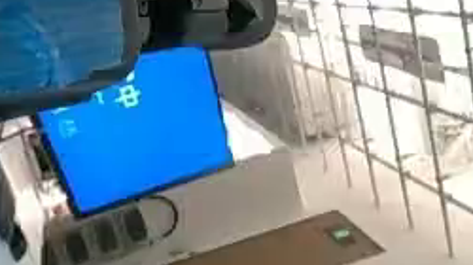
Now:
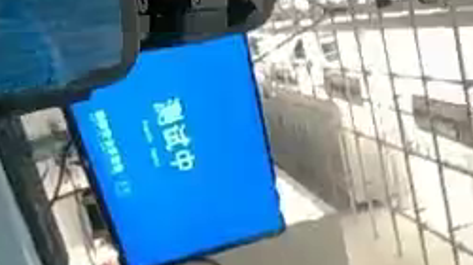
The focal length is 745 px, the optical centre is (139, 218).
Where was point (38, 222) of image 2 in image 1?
out of view
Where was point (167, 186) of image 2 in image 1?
[114, 124]
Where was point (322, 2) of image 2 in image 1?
out of view
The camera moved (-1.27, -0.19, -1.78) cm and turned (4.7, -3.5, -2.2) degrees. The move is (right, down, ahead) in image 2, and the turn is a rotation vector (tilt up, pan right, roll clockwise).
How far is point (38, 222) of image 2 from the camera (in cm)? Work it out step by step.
In image 1: out of view, so can't triangulate
Depth ≈ 132.1 cm
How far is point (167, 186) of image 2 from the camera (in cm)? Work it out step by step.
In image 1: (114, 124)
Lens distortion: small
Without the rotation = (114, 124) rotated by (-4.7, 3.5, 2.2) degrees = (162, 186)
Parallax in x = 162 − 167 = -5 px, too small to triangulate
Depth ≈ 141.5 cm
